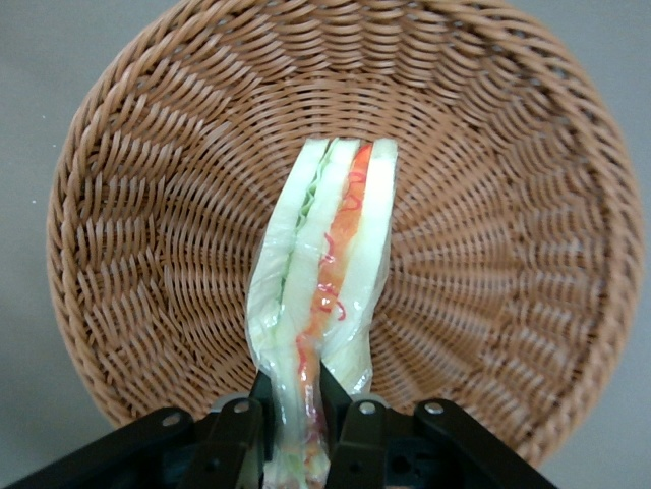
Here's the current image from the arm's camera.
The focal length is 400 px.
Q: Can you tell me which is farther away, the point at x=370, y=35 or the sandwich at x=328, y=306?
A: the point at x=370, y=35
Q: distance from the sandwich at x=328, y=306 to the point at x=370, y=35?
A: 137 millimeters
Q: Roughly how far is the point at x=106, y=166 from the point at x=273, y=99 in the actual scene?
A: 95 millimeters
Q: Which one's nearer, the point at x=106, y=166 or the point at x=60, y=140?
A: the point at x=106, y=166
Q: At what distance from the camera does the point at x=430, y=124 appear?
A: 220 millimeters
Q: I need the actual distance from the point at x=168, y=69 to the point at x=430, y=124, not the on-screen one.
A: 139 millimeters
Q: Depth reading at the point at x=273, y=99?
A: 222 millimeters
